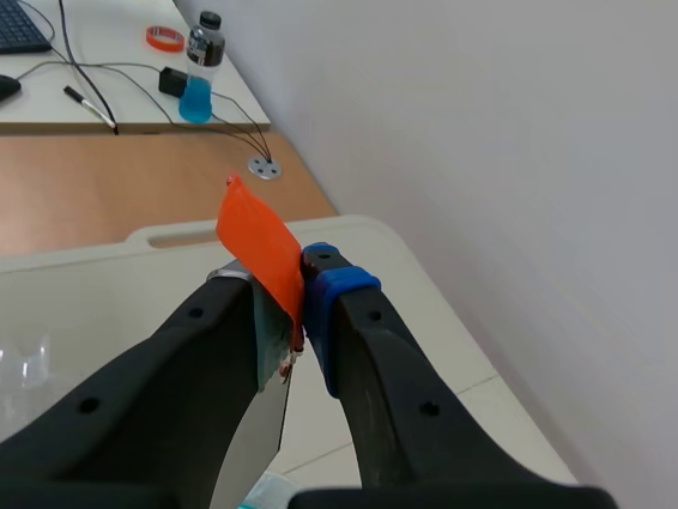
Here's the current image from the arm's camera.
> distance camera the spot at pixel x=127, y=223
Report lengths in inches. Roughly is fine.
30 inches.
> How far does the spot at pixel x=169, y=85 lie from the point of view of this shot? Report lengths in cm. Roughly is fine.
100 centimetres.
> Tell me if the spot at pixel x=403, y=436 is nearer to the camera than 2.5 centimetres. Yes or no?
No.
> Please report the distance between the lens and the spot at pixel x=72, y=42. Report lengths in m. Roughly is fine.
1.02 metres.
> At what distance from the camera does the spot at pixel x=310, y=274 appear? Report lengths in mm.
114 millimetres.
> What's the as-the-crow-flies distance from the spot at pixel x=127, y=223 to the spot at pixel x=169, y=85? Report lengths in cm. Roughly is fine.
39 centimetres.
